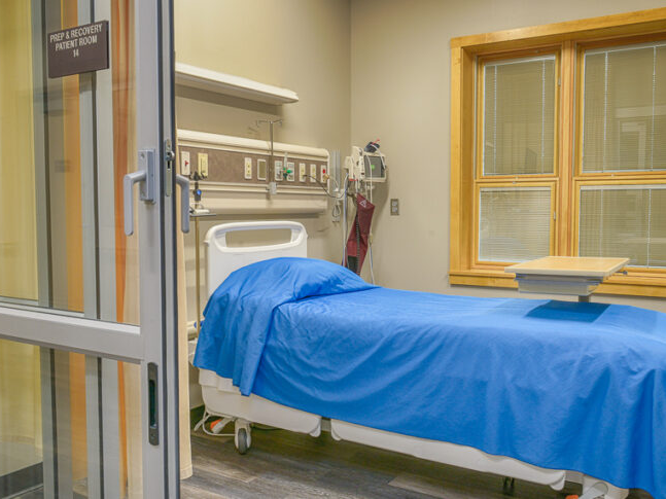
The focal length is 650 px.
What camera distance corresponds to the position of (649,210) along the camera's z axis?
3.80 m

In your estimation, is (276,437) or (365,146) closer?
(276,437)

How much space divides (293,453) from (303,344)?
2.12 ft

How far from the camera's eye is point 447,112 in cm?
414

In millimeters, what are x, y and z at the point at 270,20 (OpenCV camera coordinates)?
(-362, -1322, 3749)

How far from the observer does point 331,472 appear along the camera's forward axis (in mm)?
2755

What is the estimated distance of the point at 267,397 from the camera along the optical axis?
2731 mm

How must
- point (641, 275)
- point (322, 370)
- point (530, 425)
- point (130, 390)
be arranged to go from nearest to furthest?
point (130, 390) < point (530, 425) < point (322, 370) < point (641, 275)

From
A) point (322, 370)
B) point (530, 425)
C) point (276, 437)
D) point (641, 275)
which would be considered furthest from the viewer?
point (641, 275)

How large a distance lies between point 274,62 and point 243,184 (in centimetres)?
86

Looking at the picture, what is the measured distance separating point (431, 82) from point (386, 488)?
2604 millimetres

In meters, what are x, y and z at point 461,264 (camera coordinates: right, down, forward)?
(0.82, 0.10, 4.19)

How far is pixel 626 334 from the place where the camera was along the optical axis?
214 centimetres

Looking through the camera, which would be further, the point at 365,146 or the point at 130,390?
the point at 365,146

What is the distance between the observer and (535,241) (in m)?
4.12

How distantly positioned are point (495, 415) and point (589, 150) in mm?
2302

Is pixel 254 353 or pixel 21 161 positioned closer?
pixel 21 161

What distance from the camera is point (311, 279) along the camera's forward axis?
9.74 ft

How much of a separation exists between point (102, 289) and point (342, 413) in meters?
1.41

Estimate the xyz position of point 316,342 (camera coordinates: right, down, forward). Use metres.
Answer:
(-0.07, 0.37, 2.61)

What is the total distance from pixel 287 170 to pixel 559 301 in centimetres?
163

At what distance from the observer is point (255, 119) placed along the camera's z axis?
3.65 metres

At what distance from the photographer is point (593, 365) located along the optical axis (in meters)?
2.10
